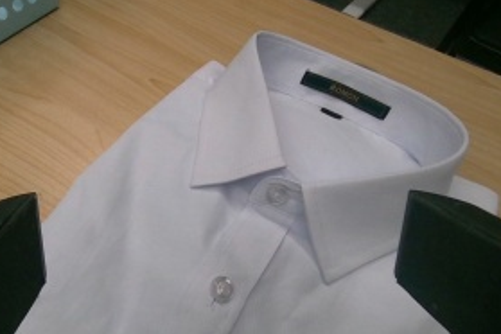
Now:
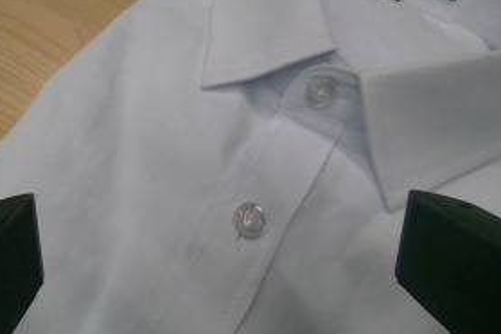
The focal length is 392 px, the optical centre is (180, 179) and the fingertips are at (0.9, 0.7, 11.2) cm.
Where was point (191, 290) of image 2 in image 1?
out of view
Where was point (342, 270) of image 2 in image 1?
[290, 326]
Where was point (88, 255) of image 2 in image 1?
[104, 312]
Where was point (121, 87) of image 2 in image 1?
[131, 183]
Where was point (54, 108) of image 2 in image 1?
[83, 199]
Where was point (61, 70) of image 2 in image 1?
[88, 168]
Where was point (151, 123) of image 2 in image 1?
[153, 212]
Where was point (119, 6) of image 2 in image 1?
[131, 112]
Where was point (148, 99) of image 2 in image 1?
[151, 194]
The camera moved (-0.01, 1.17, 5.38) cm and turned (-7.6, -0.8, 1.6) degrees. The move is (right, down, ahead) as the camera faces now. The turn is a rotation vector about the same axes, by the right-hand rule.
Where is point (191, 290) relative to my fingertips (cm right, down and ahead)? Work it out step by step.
Same point in image 1: out of view, so can't triangulate
Depth by eye ≈ 11.6 cm
Right of the camera = (x − centre x) × depth ÷ focal length = (191 − 180) × 11.6 ÷ 392 = 0.3 cm
Down from the camera = (y − centre y) × depth ÷ focal length = (290 − 179) × 11.6 ÷ 392 = 3.3 cm
From the fingertips = (right, down, depth) − fingertips = (0.3, 3.3, 11.6) − (0.9, 0.7, 11.2) = (-0.6, 2.6, 0.4) cm
Is that point where the fingertips would close? no
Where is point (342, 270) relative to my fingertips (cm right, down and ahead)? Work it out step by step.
Same point in image 1: (290, 326)
Lens distortion: small
Without the rotation = (290, 326) rotated by (7.6, 0.8, -1.6) degrees = (295, 267)
Parallax in x = 295 − 342 = -47 px
Pixels from centre = 295 − 180 = 115 px
Depth = (focal length × move right − pixels from centre × move ahead) ÷ parallax = (392 × (-0.01) − 115 × 5.38) ÷ (-47) = (-3.92 − 618.7) ÷ (-47) = -622.62 ÷ (-47) = 13.2 cm
Right of the camera = (x − centre x) × depth ÷ focal length = (342 − 180) × 13.2 ÷ 392 = 5.5 cm
Down from the camera = (y − centre y) × depth ÷ focal length = (270 − 179) × 13.2 ÷ 392 = 3.1 cm
From the fingertips = (right, down, depth) − fingertips = (5.5, 3.1, 13.2) − (0.9, 0.7, 11.2) = (4.6, 2.4, 2.0) cm
Is that point where the fingertips would close? no
